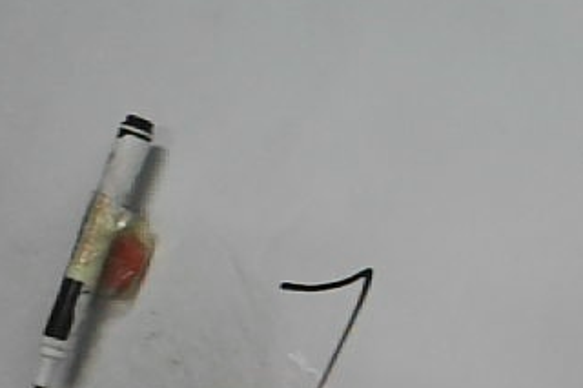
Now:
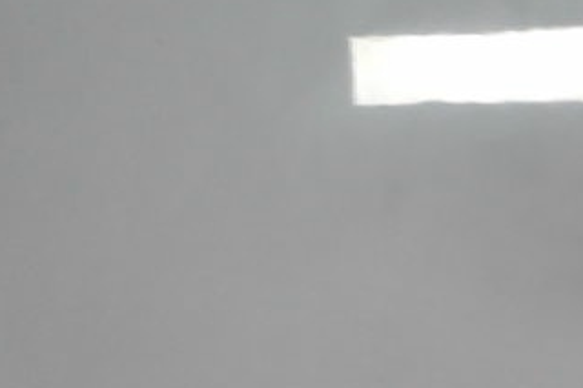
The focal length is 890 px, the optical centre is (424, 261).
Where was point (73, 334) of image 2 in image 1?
out of view
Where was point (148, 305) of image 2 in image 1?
out of view
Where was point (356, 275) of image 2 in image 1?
out of view
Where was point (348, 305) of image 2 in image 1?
out of view
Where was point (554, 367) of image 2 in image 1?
out of view
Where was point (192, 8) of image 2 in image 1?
out of view
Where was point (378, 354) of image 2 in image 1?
out of view
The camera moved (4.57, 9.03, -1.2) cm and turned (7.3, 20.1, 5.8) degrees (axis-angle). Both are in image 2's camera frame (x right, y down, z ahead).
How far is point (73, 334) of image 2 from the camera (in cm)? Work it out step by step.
Match in image 1: out of view, so can't triangulate
Depth ≈ 33.2 cm
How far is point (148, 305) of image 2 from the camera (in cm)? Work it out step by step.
Match in image 1: out of view, so can't triangulate
Depth ≈ 33.2 cm
